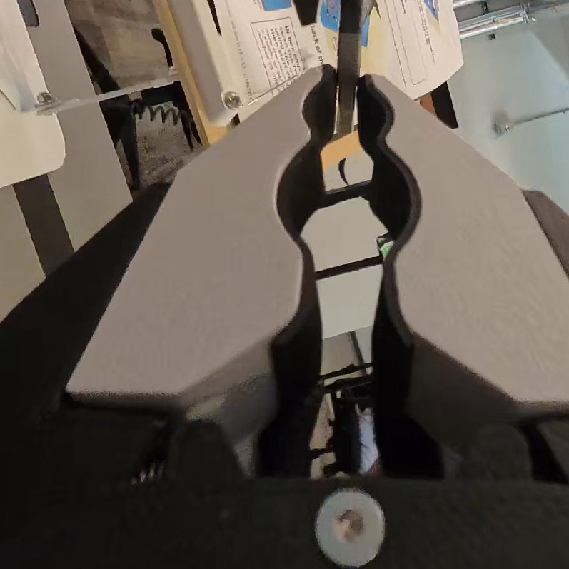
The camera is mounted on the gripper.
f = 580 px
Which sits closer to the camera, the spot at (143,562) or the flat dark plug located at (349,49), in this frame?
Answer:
spot at (143,562)
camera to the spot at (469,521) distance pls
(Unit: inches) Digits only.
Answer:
2.2
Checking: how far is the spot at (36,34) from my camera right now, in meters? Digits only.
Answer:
0.492
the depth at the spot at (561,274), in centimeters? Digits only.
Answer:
7.8
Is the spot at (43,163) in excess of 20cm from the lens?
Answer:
yes
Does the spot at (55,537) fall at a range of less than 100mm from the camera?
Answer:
yes
